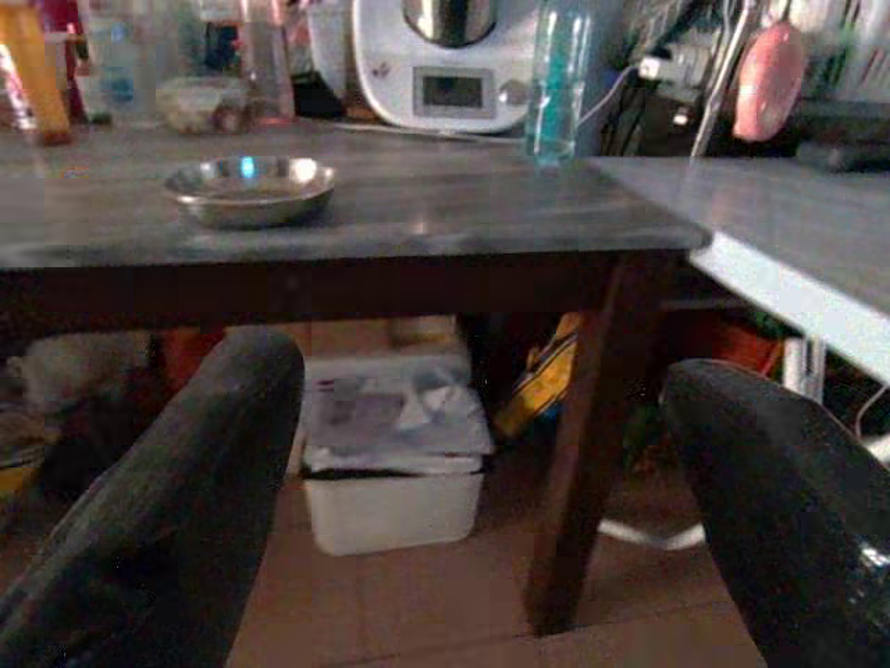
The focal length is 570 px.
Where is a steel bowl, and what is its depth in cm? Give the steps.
Pixel: (239, 205)
Edge pixels: (167, 192), (331, 192)
Span in the image = 331 - 167 = 164 px
True span ≈ 13.4 cm
Distance = focal length × true span / span in the image = 570 × 13.4 / 164 = 46.6 cm
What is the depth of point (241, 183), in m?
0.537
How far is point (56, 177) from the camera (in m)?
0.577
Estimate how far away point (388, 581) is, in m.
0.964
